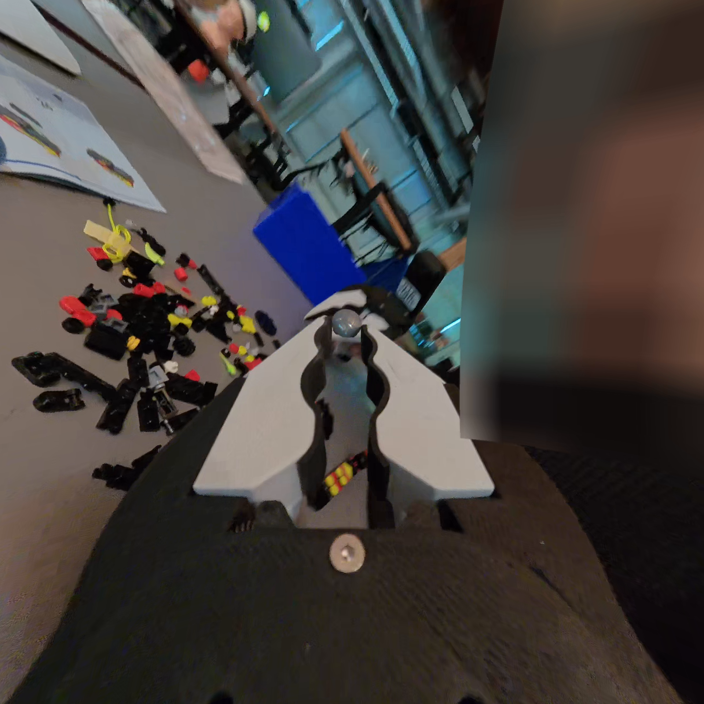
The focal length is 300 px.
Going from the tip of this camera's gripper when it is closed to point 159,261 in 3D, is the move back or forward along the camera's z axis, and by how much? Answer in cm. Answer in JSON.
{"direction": "forward", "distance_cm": 6.6}

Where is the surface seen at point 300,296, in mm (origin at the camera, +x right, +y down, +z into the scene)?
(-91, -99, 527)

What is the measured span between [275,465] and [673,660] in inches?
11.53

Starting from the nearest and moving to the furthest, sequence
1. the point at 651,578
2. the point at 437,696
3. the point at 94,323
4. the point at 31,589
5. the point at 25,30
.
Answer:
the point at 437,696
the point at 31,589
the point at 94,323
the point at 651,578
the point at 25,30

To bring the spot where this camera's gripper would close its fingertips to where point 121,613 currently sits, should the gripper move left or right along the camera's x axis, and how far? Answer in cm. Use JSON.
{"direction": "left", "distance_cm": 3.4}

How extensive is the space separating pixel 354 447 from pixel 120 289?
280 mm

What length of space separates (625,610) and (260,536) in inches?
11.45

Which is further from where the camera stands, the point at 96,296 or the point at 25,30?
the point at 25,30

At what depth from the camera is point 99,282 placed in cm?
16.8

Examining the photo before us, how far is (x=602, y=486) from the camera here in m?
0.25

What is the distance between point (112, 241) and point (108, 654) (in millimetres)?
222

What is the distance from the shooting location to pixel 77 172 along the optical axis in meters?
0.20

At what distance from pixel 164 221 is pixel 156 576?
0.30 metres

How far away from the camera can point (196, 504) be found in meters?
0.06

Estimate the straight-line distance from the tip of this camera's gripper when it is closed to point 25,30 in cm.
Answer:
35.2

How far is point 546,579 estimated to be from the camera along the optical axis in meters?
0.05

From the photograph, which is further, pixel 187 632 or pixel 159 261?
pixel 159 261

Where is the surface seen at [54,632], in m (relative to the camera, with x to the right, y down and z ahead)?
(-0.089, 0.084, 0.088)

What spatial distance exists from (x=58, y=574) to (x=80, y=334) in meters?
0.10

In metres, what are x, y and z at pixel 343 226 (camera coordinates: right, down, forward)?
(-0.048, -0.732, 1.721)

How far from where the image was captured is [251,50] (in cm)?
446.5

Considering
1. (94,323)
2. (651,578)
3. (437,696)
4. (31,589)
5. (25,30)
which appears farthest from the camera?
(25,30)

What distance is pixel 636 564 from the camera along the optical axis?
210 millimetres

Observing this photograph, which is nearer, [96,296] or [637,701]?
[637,701]

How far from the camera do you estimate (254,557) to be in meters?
0.05

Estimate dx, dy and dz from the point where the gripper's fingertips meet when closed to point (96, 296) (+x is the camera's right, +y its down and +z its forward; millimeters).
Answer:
(-135, -15, 4)

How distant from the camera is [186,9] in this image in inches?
66.01
